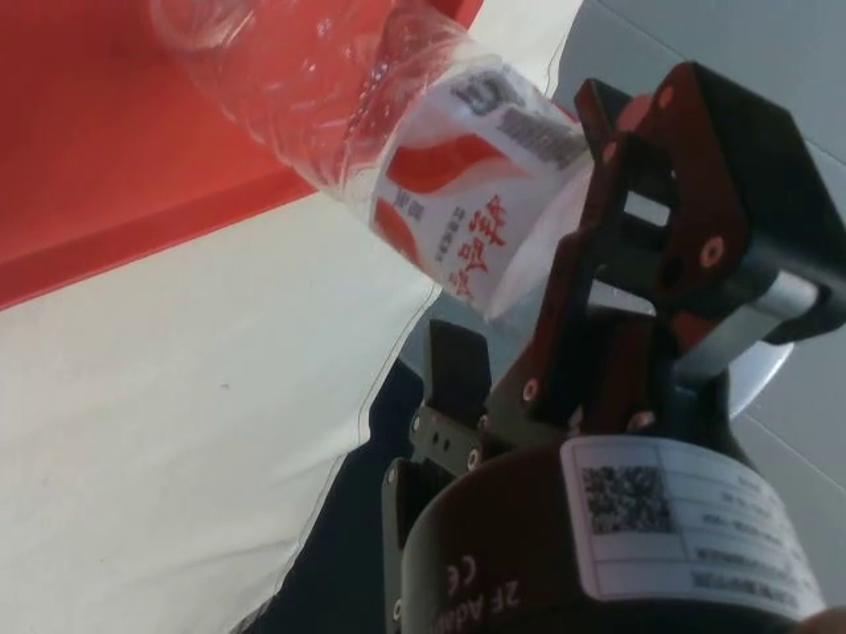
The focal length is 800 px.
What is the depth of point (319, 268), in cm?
53.1
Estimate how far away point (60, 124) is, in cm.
27.8
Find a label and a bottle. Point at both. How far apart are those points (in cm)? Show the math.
Label: pixel (483, 155), depth ~ 22.4 cm
Bottle: pixel (406, 122), depth ~ 23.2 cm
Gap across the image ~ 2.4 cm
Depth gap = 23.2 - 22.4 = 0.8 cm
Distance = sqrt(gap across the image**2 + depth gap**2) = sqrt(2.4**2 + 0.8**2) = 2.5 cm
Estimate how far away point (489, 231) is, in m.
0.225
